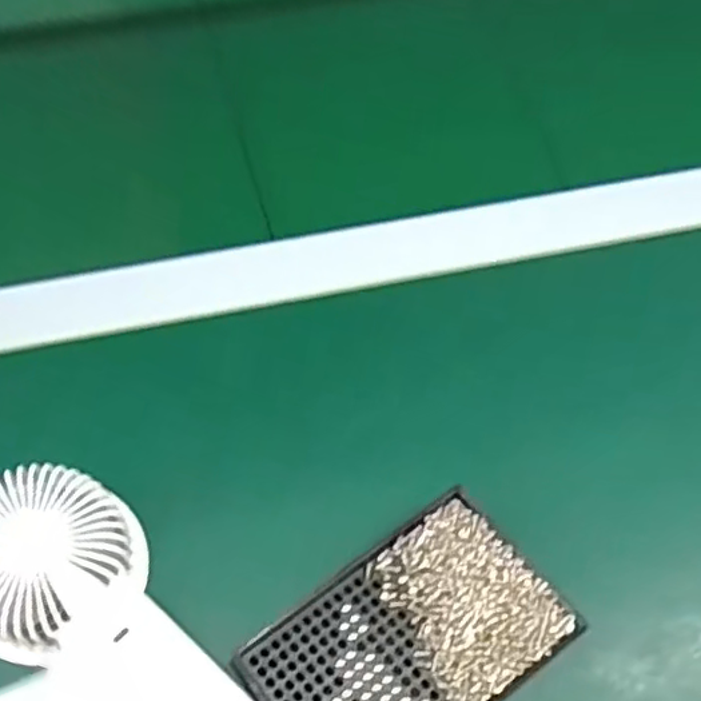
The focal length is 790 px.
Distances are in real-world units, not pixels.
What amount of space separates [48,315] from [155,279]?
0.219 ft

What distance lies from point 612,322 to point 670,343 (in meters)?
0.040

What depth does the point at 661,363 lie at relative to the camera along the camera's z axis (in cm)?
54.4

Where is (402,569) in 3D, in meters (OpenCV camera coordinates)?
(0.024, 0.104, 0.360)

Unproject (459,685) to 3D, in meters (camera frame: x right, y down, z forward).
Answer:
(0.048, 0.148, 0.330)

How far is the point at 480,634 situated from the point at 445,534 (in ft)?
0.163

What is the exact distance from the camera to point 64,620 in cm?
31.4

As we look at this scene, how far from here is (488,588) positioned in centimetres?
35.2

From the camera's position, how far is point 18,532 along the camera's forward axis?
329 mm

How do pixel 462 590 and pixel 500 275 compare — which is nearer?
pixel 462 590

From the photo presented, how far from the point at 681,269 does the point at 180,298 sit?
319mm

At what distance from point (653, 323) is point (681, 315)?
0.018m

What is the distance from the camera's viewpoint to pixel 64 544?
330 millimetres

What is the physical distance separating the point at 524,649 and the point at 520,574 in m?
0.034

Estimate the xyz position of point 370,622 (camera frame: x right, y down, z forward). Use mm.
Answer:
(9, 126, 346)

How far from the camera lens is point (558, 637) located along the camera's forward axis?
0.343m

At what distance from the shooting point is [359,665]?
0.334 meters

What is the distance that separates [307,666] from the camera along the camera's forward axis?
0.332 m

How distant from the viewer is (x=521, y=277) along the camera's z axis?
1.762 feet
